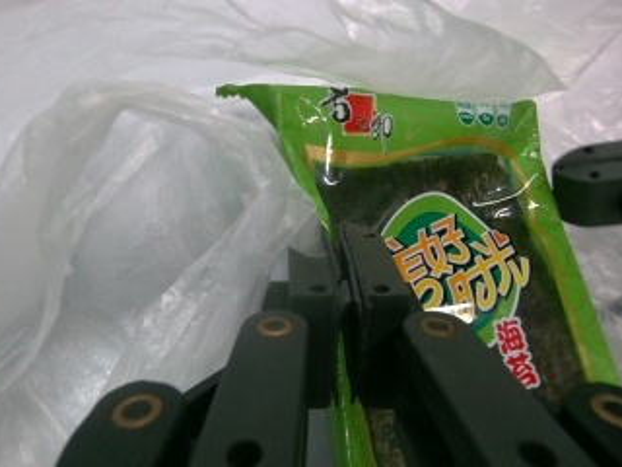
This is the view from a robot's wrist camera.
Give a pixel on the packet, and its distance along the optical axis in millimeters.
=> (463,244), 118 mm
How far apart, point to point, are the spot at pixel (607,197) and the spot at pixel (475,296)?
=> 65 mm.
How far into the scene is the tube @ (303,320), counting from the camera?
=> I can't tell, because I don't see any tube.
